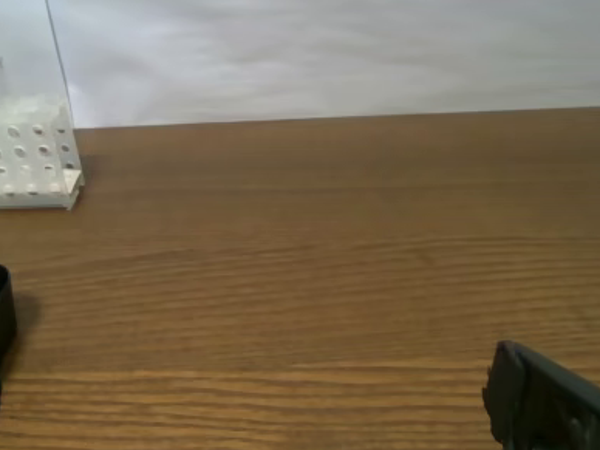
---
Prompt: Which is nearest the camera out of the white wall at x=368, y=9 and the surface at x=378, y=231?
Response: The surface at x=378, y=231

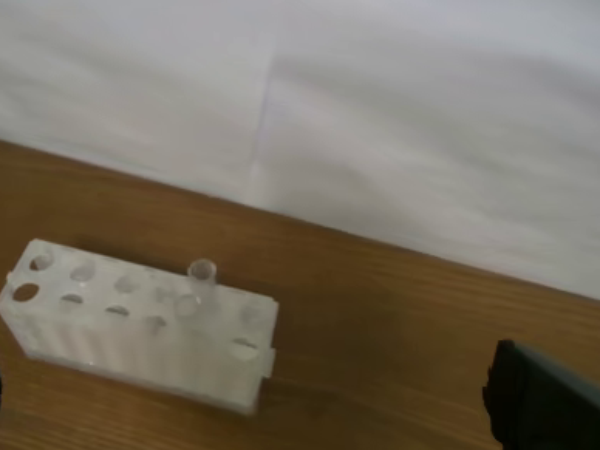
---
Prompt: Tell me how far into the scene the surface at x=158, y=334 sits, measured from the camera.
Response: 318 mm

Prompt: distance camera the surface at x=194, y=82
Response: 394 mm

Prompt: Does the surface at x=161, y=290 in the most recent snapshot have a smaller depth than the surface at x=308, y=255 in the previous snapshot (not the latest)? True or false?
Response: True

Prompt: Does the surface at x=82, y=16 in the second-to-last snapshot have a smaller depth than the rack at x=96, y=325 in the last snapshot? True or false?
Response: False

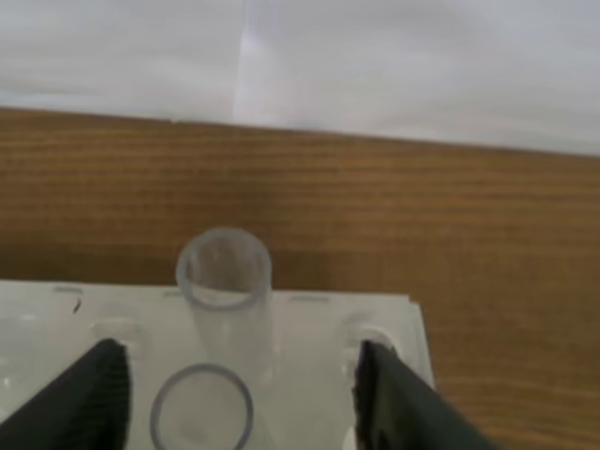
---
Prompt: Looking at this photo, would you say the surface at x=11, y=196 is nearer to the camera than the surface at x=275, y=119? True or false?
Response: True

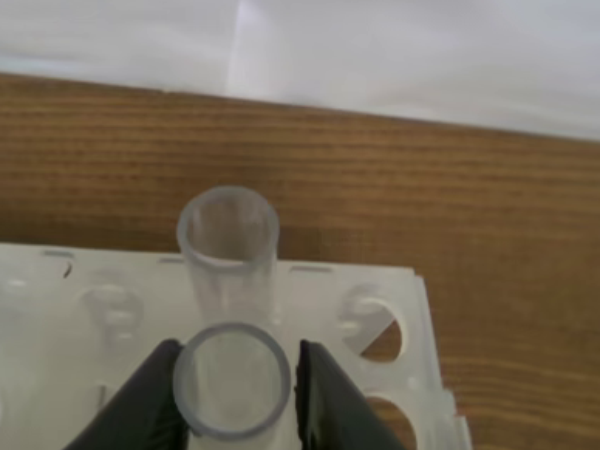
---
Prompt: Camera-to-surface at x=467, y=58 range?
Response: 260 mm

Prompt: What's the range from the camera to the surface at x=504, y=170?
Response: 289 mm

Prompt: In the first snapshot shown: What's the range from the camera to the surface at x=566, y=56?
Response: 618 mm

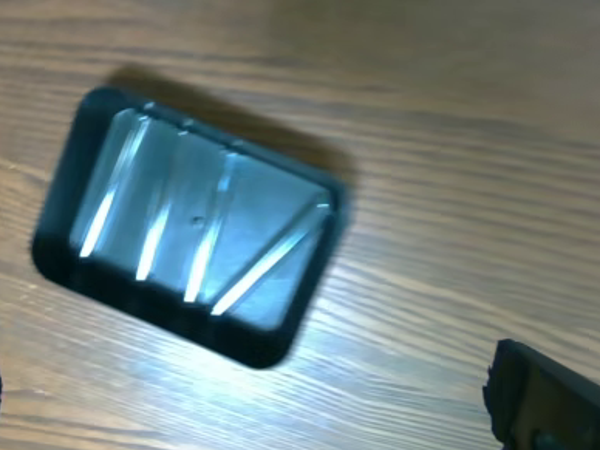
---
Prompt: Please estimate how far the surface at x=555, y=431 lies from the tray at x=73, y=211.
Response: 319 mm

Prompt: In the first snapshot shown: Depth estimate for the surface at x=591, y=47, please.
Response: 615 mm

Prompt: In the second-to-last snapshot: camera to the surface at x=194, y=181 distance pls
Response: 244 mm

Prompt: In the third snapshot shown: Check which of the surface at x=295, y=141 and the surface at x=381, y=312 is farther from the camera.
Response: The surface at x=295, y=141

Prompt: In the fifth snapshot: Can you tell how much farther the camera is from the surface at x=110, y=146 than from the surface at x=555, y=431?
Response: 256 mm

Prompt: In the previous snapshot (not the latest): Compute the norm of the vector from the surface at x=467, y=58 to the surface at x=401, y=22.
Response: 42 mm

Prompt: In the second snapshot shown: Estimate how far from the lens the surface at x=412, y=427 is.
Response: 406 mm

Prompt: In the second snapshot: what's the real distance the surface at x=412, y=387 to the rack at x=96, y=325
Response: 256 mm

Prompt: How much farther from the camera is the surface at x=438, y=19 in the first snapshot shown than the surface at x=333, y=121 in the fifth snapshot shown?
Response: 231 mm

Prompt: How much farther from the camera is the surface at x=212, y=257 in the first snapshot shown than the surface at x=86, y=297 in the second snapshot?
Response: 77 mm

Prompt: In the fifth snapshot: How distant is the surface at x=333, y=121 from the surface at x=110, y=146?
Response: 154 mm

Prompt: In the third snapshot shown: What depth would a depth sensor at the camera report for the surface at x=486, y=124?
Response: 292 mm

